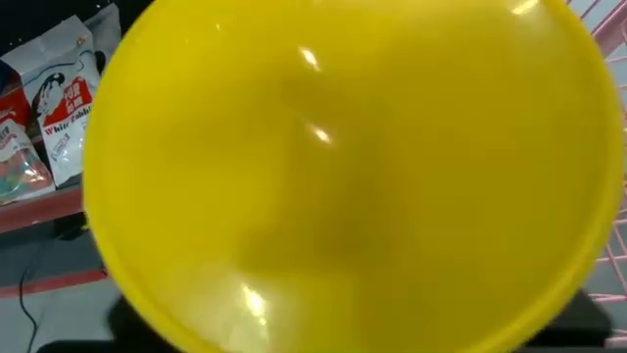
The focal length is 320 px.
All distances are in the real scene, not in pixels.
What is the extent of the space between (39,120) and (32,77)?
77 millimetres

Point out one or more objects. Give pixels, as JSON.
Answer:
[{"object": "lid", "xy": [343, 167]}]

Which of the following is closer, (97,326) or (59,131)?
(59,131)

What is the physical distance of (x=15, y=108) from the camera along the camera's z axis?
1.591 ft

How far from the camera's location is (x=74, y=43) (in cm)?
48.3

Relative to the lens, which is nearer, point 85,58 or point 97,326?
point 85,58

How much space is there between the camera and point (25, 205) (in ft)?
1.63

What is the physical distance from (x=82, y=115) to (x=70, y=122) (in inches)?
1.08

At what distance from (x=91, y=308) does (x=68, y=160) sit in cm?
72.2

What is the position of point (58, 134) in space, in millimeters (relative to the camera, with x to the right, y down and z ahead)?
(-369, -63, 469)

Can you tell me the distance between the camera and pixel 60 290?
3.349 ft

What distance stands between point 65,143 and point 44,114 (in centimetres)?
5.5

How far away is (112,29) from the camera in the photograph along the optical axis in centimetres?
51.2

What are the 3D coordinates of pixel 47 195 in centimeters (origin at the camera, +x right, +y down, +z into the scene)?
(-40.2, 2.6, 49.0)

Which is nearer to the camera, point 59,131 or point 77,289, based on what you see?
point 59,131

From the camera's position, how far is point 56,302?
102.1 cm

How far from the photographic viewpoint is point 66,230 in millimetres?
945

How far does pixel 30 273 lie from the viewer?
99.0cm
